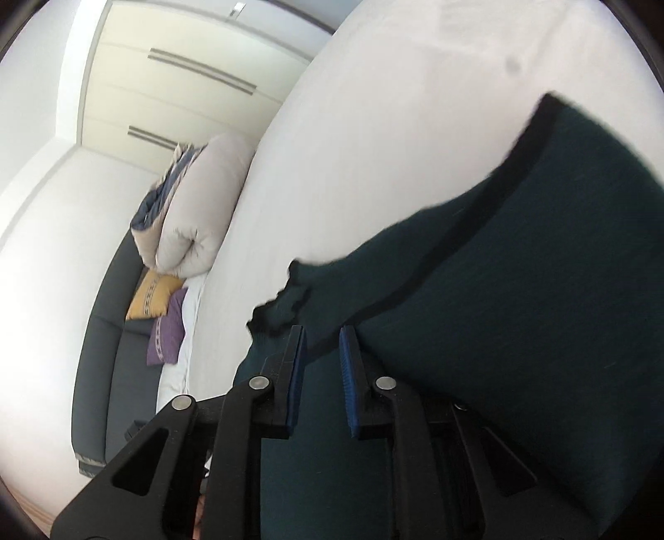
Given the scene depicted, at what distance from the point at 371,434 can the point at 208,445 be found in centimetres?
5.2

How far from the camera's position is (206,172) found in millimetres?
1165

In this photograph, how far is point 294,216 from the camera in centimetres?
37.0

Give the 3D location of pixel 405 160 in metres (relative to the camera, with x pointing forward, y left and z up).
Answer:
(0.191, -0.068, 0.094)

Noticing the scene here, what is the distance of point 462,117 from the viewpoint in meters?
0.14

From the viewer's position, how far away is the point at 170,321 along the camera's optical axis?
49.00 inches

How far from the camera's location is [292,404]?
2.99 inches

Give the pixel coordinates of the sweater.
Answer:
[519,312]

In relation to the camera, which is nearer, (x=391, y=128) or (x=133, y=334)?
(x=391, y=128)

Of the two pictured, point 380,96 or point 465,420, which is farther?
point 380,96

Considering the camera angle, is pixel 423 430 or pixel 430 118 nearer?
pixel 423 430

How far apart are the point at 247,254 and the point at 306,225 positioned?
275 millimetres

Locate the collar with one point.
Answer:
[282, 308]

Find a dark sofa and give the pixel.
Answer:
(112, 374)

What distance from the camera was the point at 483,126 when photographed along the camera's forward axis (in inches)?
4.95

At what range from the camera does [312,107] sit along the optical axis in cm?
51.6

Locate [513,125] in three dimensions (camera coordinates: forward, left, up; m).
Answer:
(0.105, -0.115, 0.090)

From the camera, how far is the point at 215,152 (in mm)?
1250

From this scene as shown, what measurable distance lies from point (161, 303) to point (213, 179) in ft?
2.64

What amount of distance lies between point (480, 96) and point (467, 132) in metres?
0.04
